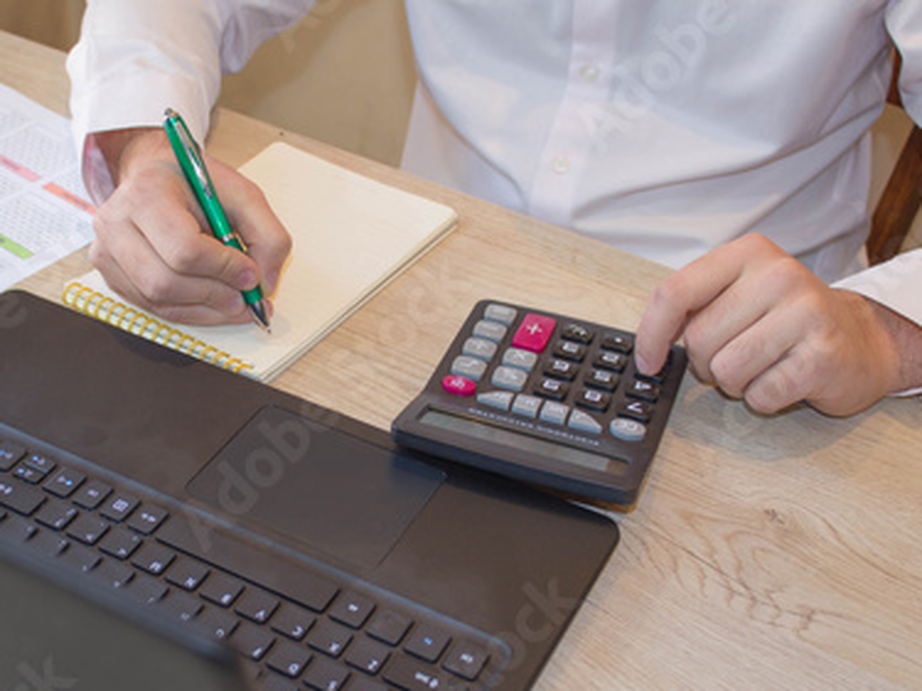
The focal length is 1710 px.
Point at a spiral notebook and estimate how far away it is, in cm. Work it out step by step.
Position in the image: (318, 261)
Edges: (141, 335), (436, 202)
Apparent span = √((436 − 141)² + (335 − 202)²) = 324 px
Real span ≈ 19.6 cm
Depth = focal length × real span ÷ apparent span = 1710 × 19.6 ÷ 324 = 103.4 cm
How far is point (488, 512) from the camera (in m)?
0.867
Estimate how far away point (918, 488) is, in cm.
90.3
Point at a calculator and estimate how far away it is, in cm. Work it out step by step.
Position in the image: (544, 404)
Edges: (424, 389), (667, 416)
Apparent span = √((667 − 424)² + (416 − 389)²) = 244 px
Real span ≈ 12.9 cm
Depth = focal length × real span ÷ apparent span = 1710 × 12.9 ÷ 244 = 90.4 cm
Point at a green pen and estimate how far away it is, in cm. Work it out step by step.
Position in the image: (210, 202)
Edges: (168, 109), (269, 330)
Apparent span = √((269 − 168)² + (330 − 109)²) = 243 px
Real span ≈ 14.0 cm
Depth = focal length × real span ÷ apparent span = 1710 × 14.0 ÷ 243 = 98.5 cm
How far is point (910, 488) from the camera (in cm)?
90.3
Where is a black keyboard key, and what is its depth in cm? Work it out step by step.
Position in the image: (249, 561)
Edges: (163, 525), (333, 598)
Apparent span = √((333 − 163)² + (598 − 525)²) = 185 px
Real span ≈ 8.9 cm
Depth = focal length × real span ÷ apparent span = 1710 × 8.9 ÷ 185 = 82.3 cm
